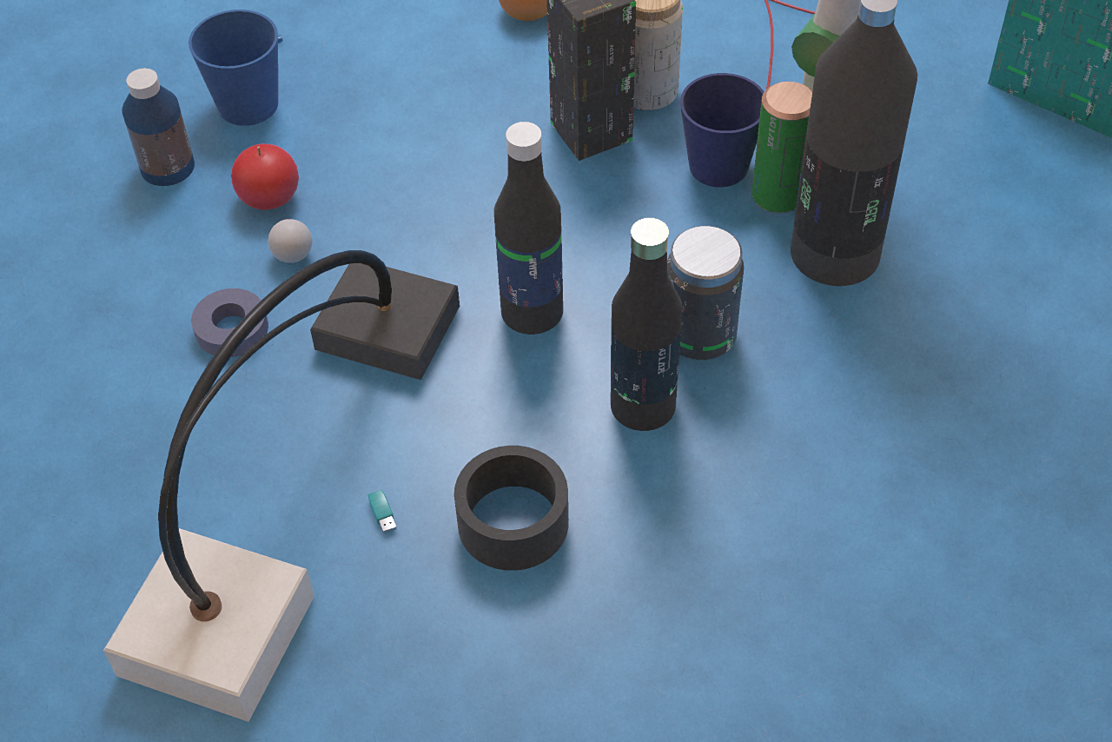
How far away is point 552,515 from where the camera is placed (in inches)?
52.99

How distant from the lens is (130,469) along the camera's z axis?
56.77 inches

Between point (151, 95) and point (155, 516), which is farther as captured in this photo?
point (151, 95)

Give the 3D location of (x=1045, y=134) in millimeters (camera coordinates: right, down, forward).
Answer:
(511, -247, 1682)

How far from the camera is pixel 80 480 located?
1435mm

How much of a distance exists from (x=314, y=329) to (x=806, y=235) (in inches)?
18.55

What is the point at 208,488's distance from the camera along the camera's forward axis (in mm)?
1428

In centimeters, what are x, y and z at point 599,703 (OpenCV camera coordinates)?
(3.4, 26.6, 129.2)

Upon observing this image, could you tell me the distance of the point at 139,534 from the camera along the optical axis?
4.591 ft

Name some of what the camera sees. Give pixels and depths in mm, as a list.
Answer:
- plug (382, 511): 1398 mm

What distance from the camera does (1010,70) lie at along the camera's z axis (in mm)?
1699

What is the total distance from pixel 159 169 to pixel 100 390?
26.6 centimetres

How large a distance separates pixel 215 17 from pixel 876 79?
714 millimetres

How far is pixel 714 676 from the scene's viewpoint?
4.281 ft

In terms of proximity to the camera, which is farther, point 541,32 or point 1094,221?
point 541,32

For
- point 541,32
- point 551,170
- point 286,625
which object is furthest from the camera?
point 541,32

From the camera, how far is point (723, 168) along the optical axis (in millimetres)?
1617

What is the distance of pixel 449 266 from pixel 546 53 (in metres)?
0.326
